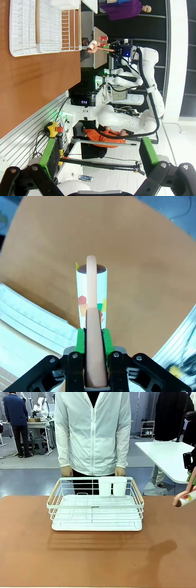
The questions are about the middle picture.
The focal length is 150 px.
Query: How far off is the lint roller located at column 91, row 294 from whoever took this picture? Round it. Tell me briefly.
Result: 6 inches or so.
Query: What is the depth value of the table located at column 141, row 269? Round it. Tell me briefly.
Result: About 14 inches.
Query: Which is nearer to the camera, would you say: the spot at pixel column 105, row 377 or the spot at pixel column 65, row 230? Answer in a sentence.
Result: That would be the spot at pixel column 105, row 377.
